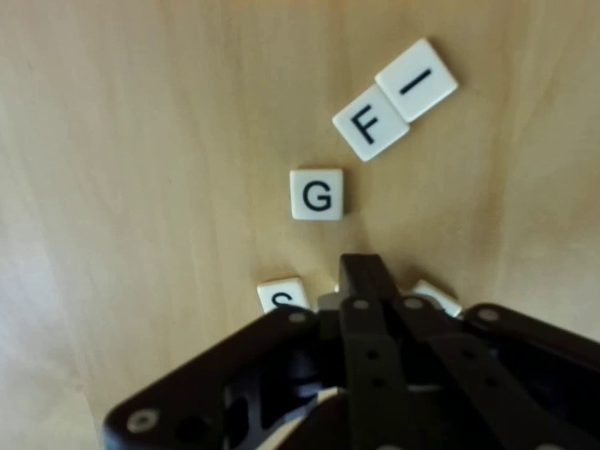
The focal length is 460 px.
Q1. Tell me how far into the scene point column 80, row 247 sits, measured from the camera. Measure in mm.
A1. 200 mm

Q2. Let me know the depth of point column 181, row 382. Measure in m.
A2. 0.094 m

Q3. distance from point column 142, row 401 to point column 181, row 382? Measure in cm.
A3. 0.9 cm

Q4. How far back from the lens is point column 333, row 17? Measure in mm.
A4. 145 mm

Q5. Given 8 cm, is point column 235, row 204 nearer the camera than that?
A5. Nope

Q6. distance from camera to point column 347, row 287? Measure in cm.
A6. 15.0 cm

